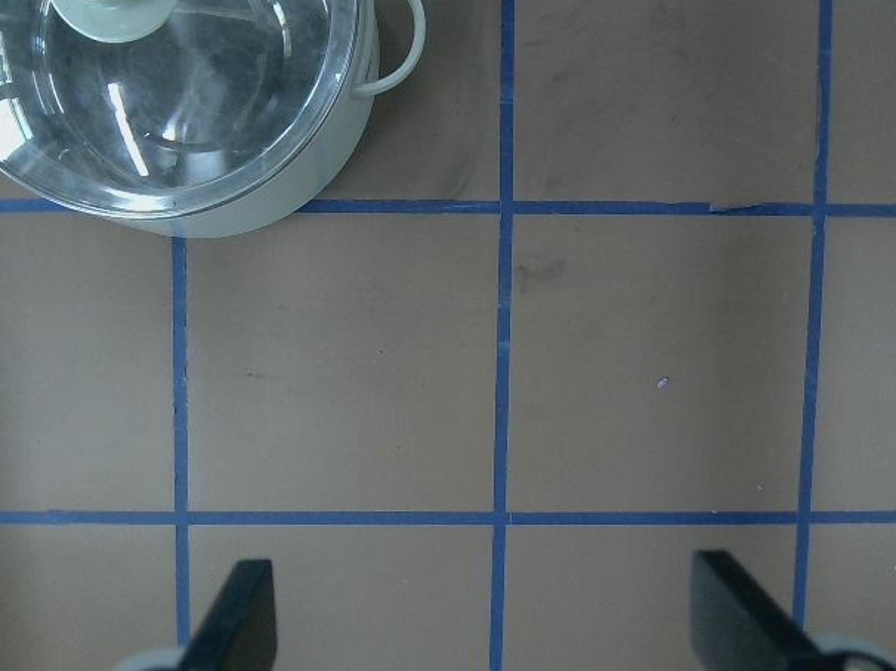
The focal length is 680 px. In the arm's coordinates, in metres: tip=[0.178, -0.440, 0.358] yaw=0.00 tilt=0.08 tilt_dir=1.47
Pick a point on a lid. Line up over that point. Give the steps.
Lid: at (167, 123)
Spot straight below the gripper: (440, 384)
Error right in the picture ≈ -0.171 m
Error up in the picture ≈ 0.177 m
Picture right, in the arm's axes = (cos(yaw), sin(yaw)) = (cos(0.00), sin(0.00)) = (1.000, 0.000)
Picture up, in the arm's axes = (-sin(yaw), cos(yaw)) = (0.000, 1.000)
Move = error right × picture right + error up × picture up = -0.171 × (1.000, 0.000) + 0.177 × (0.000, 1.000) = (-0.171, 0.177) m
Goal = tip + move = (0.178, -0.440) + (-0.171, 0.177) = (0.007, -0.263) m
Length of the move = √((-0.171)² + 0.177²) = 0.246 m
Lined up to begin with (within 0.02 m)? 0.246 ≥ 0.02, so no
